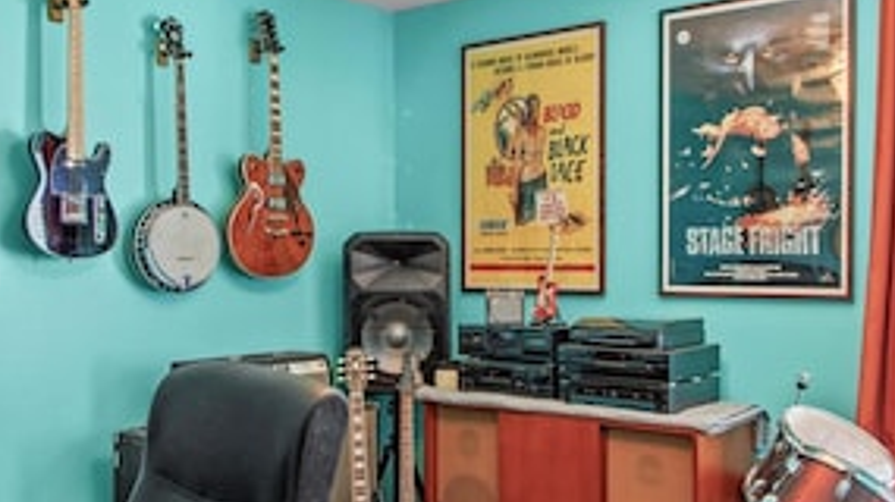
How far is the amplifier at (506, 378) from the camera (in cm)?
344.1
